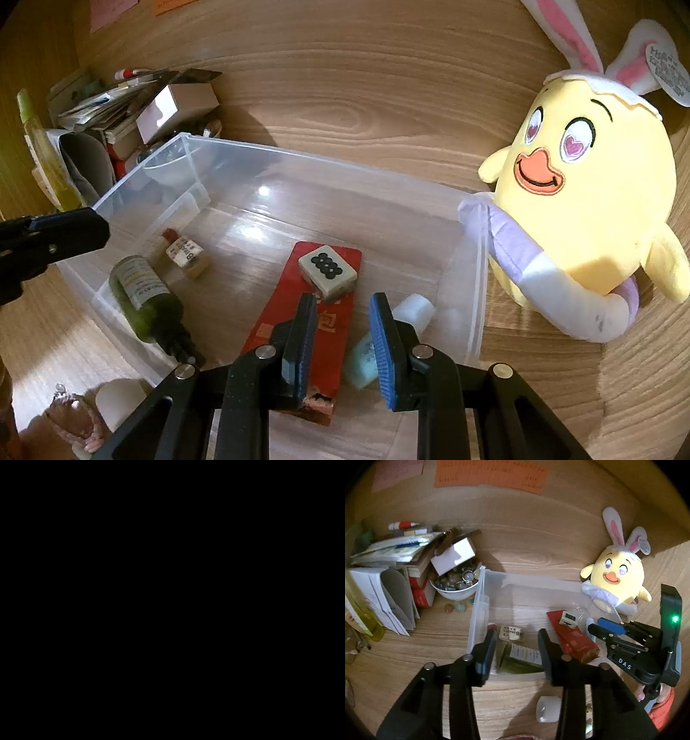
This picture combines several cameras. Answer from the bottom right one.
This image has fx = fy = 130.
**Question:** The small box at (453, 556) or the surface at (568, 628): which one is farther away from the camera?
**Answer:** The surface at (568, 628).

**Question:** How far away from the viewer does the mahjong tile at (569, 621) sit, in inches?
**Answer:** Roughly 9.3 in.

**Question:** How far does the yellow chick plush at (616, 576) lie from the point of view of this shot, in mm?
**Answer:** Roughly 243 mm.

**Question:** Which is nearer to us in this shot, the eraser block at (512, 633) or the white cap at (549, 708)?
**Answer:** The white cap.

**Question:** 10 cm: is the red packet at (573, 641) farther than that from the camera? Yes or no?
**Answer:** Yes.

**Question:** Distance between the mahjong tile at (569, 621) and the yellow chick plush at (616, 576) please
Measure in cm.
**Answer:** Roughly 16.5 cm.

